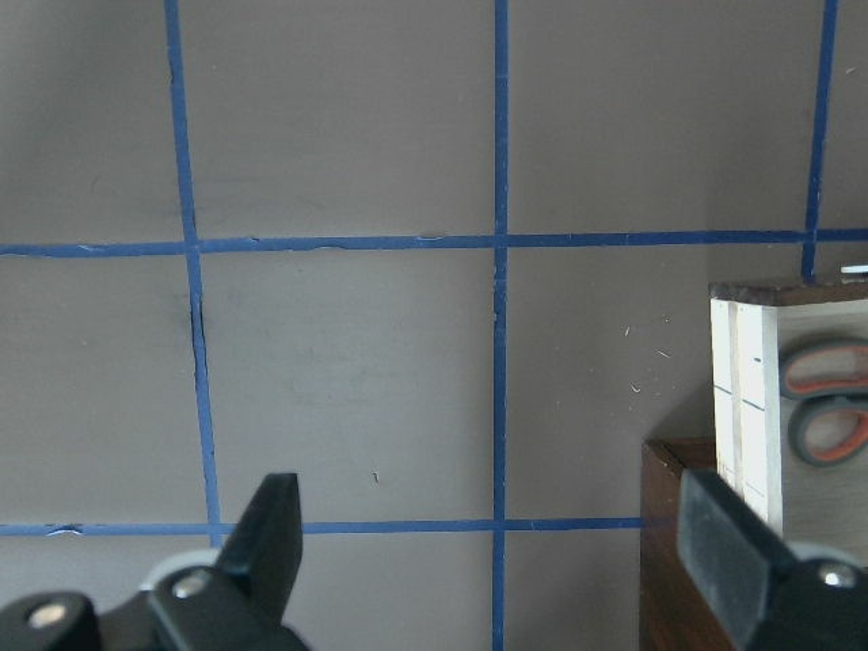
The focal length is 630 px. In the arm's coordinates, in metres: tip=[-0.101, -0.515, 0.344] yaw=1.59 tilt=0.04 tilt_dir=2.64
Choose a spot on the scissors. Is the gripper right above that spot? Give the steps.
Scissors: pixel (823, 376)
Going straight down, the gripper lands at: (460, 299)
Error right in the image ~ 0.216 m
Error up in the image ~ -0.034 m
Image right, in the arm's axes = (cos(yaw), sin(yaw)) = (cos(1.59), sin(1.59)) = (-0.019, 1.000)
Image up, in the arm's axes = (-sin(yaw), cos(yaw)) = (-1.000, -0.019)
Move = error right * image right + error up * image up = 0.216 * (-0.019, 1.000) + (-0.034) * (-1.000, -0.019) = (0.030, 0.217) m
Goal = tip + move = (-0.101, -0.515) + (0.030, 0.217) = (-0.071, -0.298) m
Length of the move = sqrt(0.030**2 + 0.217**2) = 0.219 m
Lined up (within 0.02 m)? 0.219 >= 0.02, so no
